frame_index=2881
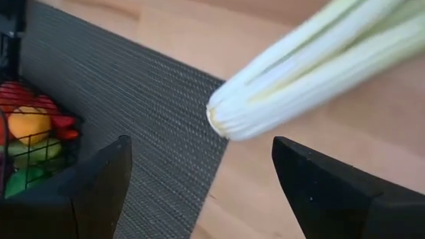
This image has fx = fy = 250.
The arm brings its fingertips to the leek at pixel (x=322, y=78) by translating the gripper 94 mm to the right, 8 mm up and 84 mm forward.
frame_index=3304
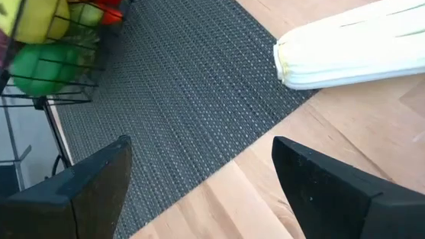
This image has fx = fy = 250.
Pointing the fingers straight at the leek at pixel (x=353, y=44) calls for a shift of 114 mm to the right and 33 mm up.
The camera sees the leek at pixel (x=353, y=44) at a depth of 179 mm.
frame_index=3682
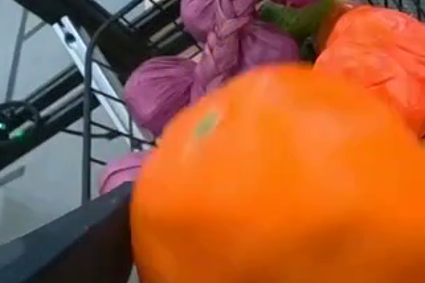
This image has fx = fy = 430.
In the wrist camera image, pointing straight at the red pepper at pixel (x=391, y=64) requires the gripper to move up.
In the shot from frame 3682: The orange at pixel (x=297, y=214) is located 34 mm from the end effector's fingertips.
